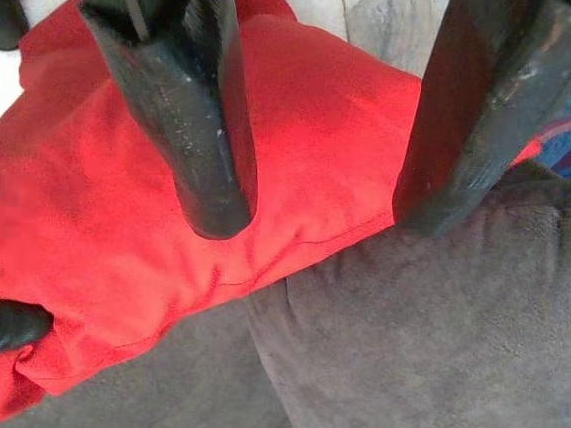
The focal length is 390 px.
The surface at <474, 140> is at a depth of 2.5 inches.
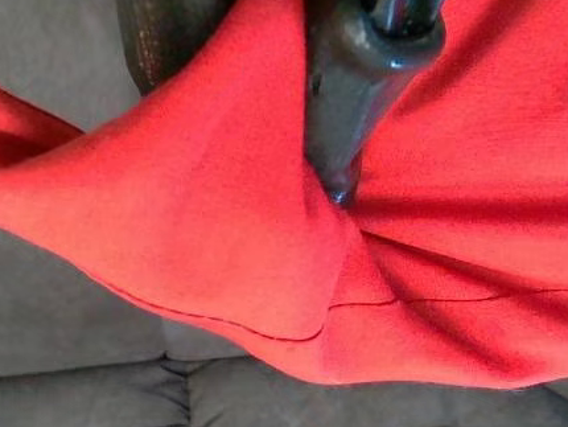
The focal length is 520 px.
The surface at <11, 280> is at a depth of 20.0 inches.
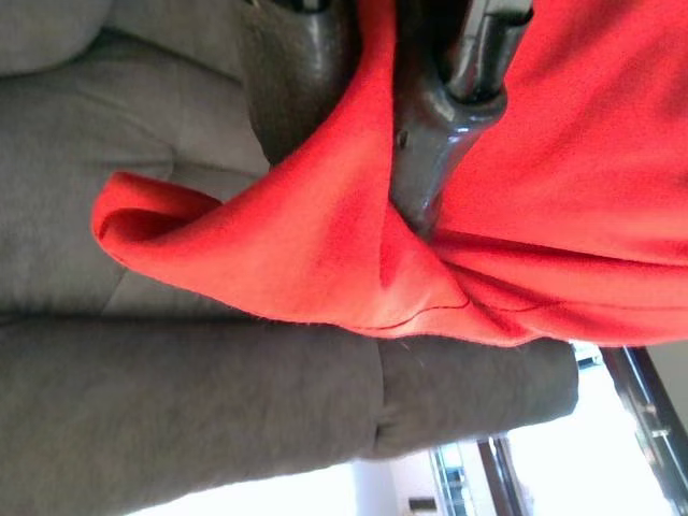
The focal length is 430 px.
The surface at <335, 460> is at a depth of 25.1 inches.
